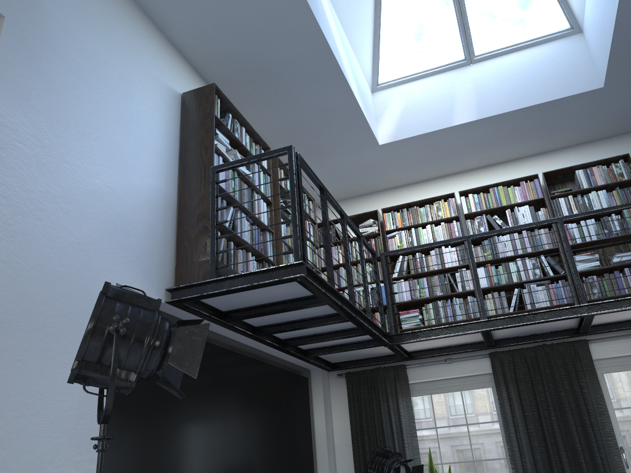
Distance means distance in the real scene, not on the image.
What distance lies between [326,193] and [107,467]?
7.50 feet

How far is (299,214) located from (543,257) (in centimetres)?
324

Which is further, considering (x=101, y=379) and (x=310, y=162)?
(x=310, y=162)

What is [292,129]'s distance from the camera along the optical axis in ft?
18.0

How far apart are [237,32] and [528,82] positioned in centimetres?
305

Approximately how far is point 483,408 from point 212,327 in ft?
10.3

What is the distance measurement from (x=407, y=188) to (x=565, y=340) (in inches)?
96.4

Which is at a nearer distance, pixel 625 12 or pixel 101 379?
pixel 101 379

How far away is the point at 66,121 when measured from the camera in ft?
9.71

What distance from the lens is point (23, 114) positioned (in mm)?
2677

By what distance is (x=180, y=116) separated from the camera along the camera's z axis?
4.19 m

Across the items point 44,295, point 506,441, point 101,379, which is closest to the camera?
point 101,379

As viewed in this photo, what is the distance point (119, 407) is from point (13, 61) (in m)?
1.90

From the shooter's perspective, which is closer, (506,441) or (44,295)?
(44,295)

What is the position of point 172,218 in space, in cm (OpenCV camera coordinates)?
(-99, 3, 376)

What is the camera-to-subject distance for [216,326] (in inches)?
160

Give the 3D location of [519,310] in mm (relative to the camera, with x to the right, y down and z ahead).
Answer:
(2134, 998, 5705)

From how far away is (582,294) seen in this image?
470 cm

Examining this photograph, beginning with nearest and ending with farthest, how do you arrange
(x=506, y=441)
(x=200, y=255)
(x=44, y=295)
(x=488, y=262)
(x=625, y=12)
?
1. (x=44, y=295)
2. (x=200, y=255)
3. (x=625, y=12)
4. (x=506, y=441)
5. (x=488, y=262)

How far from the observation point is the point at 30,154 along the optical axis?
2.67 m

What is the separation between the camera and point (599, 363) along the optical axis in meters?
5.38

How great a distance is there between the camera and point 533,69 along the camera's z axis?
5.57m

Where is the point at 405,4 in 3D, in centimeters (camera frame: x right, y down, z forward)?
(91, -214, 557)
